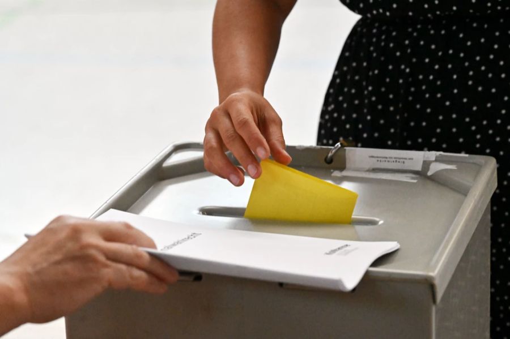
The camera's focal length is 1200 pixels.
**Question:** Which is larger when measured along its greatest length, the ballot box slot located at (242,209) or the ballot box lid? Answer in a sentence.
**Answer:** The ballot box lid is bigger.

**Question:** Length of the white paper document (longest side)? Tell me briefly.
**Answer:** Around 0.28 m, longest side.

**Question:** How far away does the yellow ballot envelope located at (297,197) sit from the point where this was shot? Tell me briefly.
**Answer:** 1.24 m, roughly.

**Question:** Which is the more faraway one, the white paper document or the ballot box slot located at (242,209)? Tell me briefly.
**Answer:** Looks like the ballot box slot.

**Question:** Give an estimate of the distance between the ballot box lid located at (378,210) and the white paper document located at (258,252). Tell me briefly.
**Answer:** Around 0.20 m.

